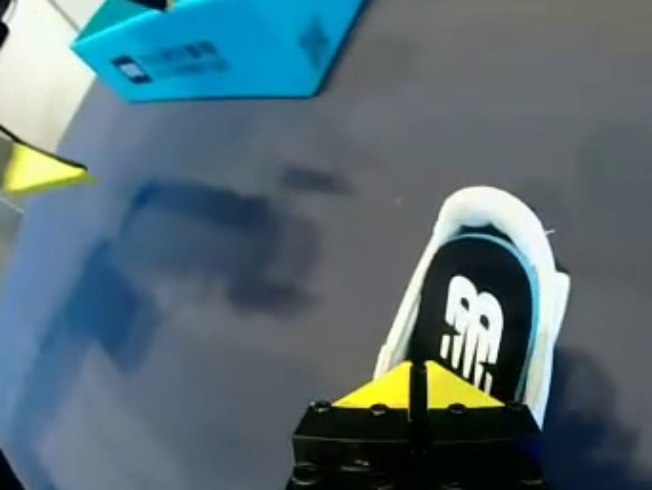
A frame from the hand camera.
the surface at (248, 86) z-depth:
0.398 metres
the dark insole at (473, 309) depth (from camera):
0.172 metres
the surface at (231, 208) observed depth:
0.372 metres
